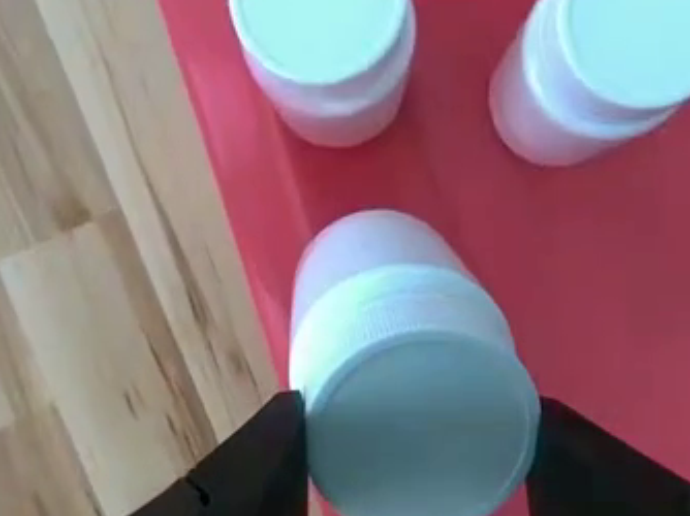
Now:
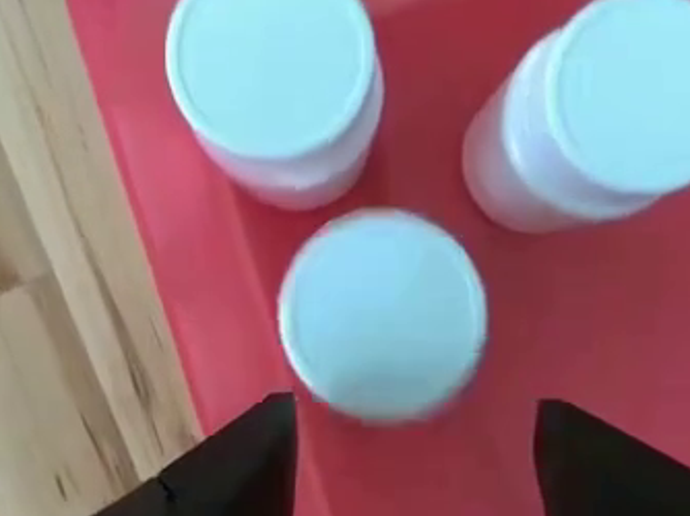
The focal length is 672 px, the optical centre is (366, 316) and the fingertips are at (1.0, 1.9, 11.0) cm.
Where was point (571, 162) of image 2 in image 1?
[583, 82]
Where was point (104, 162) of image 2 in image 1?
[168, 103]
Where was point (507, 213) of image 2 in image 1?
[531, 147]
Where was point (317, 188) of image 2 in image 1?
[357, 121]
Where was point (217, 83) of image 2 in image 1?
[273, 14]
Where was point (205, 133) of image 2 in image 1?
[263, 59]
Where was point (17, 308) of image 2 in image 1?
[89, 241]
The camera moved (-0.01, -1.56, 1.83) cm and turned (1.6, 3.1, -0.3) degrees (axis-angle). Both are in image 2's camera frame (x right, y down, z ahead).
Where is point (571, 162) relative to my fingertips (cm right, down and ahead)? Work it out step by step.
In image 1: (583, 82)
Lens distortion: small
Corrected for the turn = (583, 82) rotated by (-1.6, -3.1, 0.3) degrees = (543, 107)
Disparity in y = 107 - 162 = -55 px
Pixels from centre = 107 - 316 = -209 px
Depth = (focal length · move down - pixels from centre · move ahead) / disparity = (672 · (-1.56) - (-209) · 1.83) / (-55) = (-1048.32 - (-382.47)) / (-55) = -665.85 / (-55) = 12.1 cm
Right of the camera = (x - centre x) · depth / focal length = (571 - 366) · 12.1 / 672 = 3.7 cm
Down from the camera = (y - centre y) · depth / focal length = (162 - 316) · 12.1 / 672 = -2.8 cm
From the fingertips = (right, down, depth) - fingertips = (3.7, -2.8, 12.1) - (1.0, 1.9, 11.0) = (2.7, -4.7, 1.1) cm
Would the fingertips close on that exact spot? no
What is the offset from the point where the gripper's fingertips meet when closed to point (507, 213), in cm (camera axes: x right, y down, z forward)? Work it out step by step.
In image 1: (531, 147)
Lens distortion: small
Corrected for the turn = (531, 147) rotated by (-1.6, -3.1, 0.3) degrees = (493, 169)
Disparity in y = 169 - 213 = -44 px
Pixels from centre = 169 - 316 = -147 px
Depth = (focal length · move down - pixels from centre · move ahead) / disparity = (672 · (-1.56) - (-147) · 1.83) / (-44) = (-1048.32 - (-269.01)) / (-44) = -779.31 / (-44) = 17.7 cm
Right of the camera = (x - centre x) · depth / focal length = (507 - 366) · 17.7 / 672 = 3.7 cm
Down from the camera = (y - centre y) · depth / focal length = (213 - 316) · 17.7 / 672 = -2.7 cm
From the fingertips = (right, down, depth) - fingertips = (3.7, -2.7, 17.7) - (1.0, 1.9, 11.0) = (2.7, -4.6, 6.7) cm
Would the fingertips close on that exact spot? no
